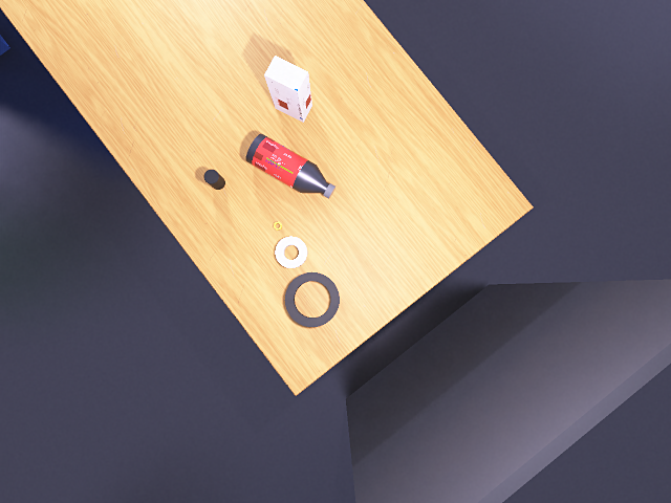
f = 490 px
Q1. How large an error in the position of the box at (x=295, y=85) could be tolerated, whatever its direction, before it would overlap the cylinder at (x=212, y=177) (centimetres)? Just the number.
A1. 18.7

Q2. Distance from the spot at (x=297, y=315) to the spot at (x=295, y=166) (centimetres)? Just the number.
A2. 30.3

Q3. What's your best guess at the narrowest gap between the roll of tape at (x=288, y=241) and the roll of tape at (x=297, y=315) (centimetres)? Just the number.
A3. 1.8

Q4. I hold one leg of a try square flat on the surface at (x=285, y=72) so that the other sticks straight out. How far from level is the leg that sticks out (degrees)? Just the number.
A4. 90

